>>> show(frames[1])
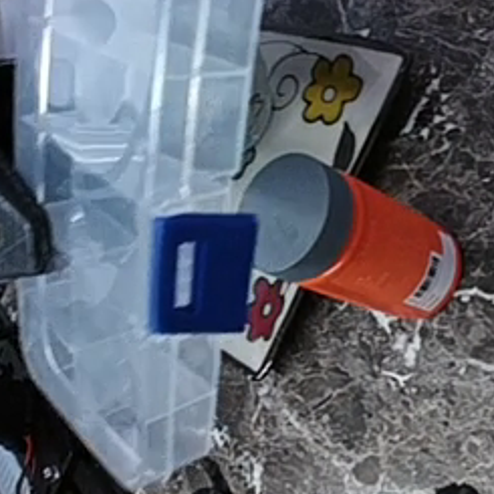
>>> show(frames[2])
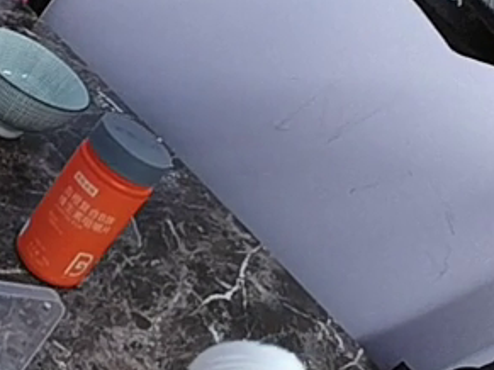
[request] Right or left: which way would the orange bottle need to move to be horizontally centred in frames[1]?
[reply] Left.
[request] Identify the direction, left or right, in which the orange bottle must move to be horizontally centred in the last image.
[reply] Right.
